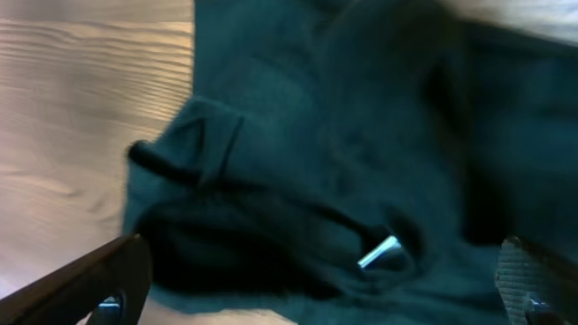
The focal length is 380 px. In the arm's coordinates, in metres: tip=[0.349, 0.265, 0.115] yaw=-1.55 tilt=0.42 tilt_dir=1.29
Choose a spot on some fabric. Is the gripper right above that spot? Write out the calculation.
Fabric: at (385, 119)
Going straight down, the gripper lands at: (397, 143)
Error right in the image ≈ -0.007 m
Error up in the image ≈ 0.011 m
Image right, in the arm's axes = (cos(yaw), sin(yaw)) = (cos(-1.55), sin(-1.55)) = (0.021, -1.000)
Image up, in the arm's axes = (-sin(yaw), cos(yaw)) = (1.000, 0.021)
Move = error right × image right + error up × image up = -0.007 × (0.021, -1.000) + 0.011 × (1.000, 0.021) = (0.011, 0.007) m
Target = tip + move = (0.349, 0.265) + (0.011, 0.007) = (0.360, 0.272) m
Length of the move = √(0.011² + 0.007²) = 0.013 m
Lined up (within 0.02 m)? 0.013 < 0.02, so yes
